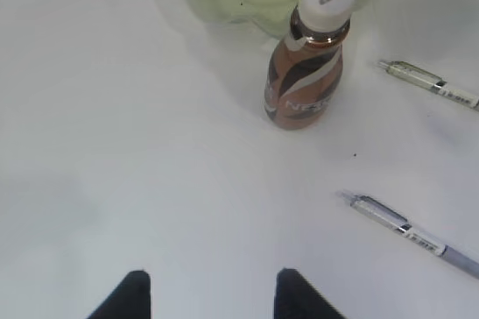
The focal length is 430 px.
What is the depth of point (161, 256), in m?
0.387
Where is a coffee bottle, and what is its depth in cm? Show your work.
Position in the image: (306, 60)
Edges: (273, 52), (341, 64)
Size in the image = √((341 - 273)² + (64 - 52)²) = 69 px
Physical size ≈ 4.9 cm
Distance = focal length · physical size / size in the image = 430 · 4.9 / 69 = 30.5 cm
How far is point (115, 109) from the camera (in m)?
0.419
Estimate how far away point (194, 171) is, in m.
0.401
